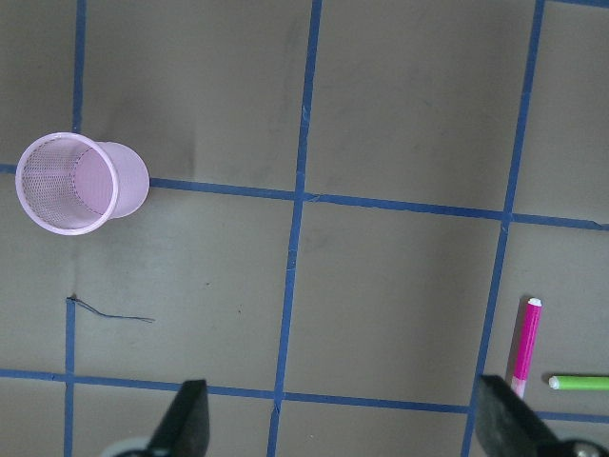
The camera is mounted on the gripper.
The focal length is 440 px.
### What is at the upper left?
It is a light pink mesh cup lying on its side.

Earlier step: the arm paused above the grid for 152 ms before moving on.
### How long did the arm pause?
The arm paused for 152 ms.

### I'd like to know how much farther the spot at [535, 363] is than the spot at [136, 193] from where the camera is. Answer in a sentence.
From the camera, the spot at [535, 363] is more distant than the spot at [136, 193] by 76 millimetres.

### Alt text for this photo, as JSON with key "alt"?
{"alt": "Overhead view from a gripper camera of a grey surface with a blue grid, a pink mesh cup on its side, and pink and green marker-like sticks."}

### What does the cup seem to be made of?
Plastic mesh

